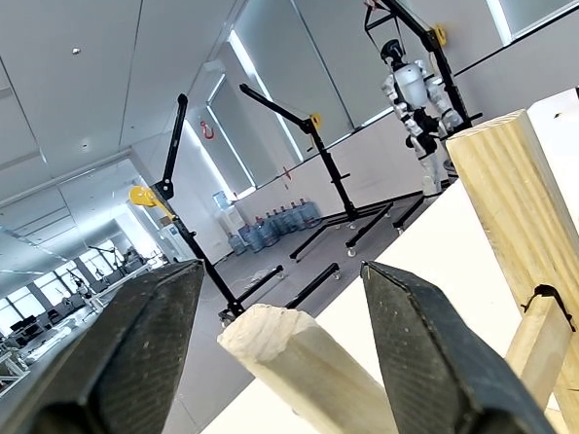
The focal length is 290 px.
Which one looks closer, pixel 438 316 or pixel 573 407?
pixel 438 316

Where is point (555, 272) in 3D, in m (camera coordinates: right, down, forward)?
(0.145, 0.031, 0.159)

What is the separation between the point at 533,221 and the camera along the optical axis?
0.529 feet

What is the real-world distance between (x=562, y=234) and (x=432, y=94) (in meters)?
2.270

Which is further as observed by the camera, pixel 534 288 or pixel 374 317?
pixel 534 288

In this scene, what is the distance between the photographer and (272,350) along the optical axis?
0.259ft

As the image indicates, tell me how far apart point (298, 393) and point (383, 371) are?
0.028 m

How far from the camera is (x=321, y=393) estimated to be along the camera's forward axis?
8.1cm

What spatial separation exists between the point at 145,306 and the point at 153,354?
11 mm

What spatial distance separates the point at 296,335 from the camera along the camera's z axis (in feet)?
0.267

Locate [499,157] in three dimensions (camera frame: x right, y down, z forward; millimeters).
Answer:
(115, -32, 165)

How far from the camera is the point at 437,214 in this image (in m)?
0.679

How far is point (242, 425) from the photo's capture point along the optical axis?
37.4 cm

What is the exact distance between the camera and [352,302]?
0.517 metres

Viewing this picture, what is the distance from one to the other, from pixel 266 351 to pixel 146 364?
3.1 centimetres

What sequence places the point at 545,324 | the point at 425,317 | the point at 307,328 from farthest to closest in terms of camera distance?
the point at 545,324 > the point at 307,328 > the point at 425,317

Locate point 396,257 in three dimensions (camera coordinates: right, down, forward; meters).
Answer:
(0.215, 0.082, 0.588)

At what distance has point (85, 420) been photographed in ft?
0.144

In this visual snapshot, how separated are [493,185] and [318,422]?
0.160m

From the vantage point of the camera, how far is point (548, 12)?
6.017 ft

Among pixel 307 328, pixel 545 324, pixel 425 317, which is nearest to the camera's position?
pixel 425 317

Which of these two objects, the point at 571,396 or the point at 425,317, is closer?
the point at 425,317

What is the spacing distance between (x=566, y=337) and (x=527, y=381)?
4.8 centimetres
